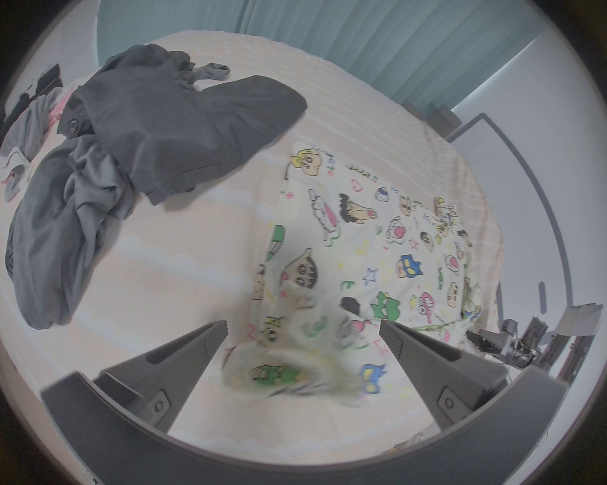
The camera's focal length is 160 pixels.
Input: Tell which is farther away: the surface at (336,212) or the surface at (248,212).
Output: That's the surface at (336,212).
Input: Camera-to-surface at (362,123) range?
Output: Its depth is about 36.3 centimeters.
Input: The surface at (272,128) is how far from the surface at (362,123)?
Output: Approximately 30.2 centimeters.
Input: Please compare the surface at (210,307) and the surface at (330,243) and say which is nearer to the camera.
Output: The surface at (210,307) sits closer.
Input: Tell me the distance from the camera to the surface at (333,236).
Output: Estimated at 18.6 centimeters.
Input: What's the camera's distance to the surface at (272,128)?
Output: Maybe 20.1 centimeters.
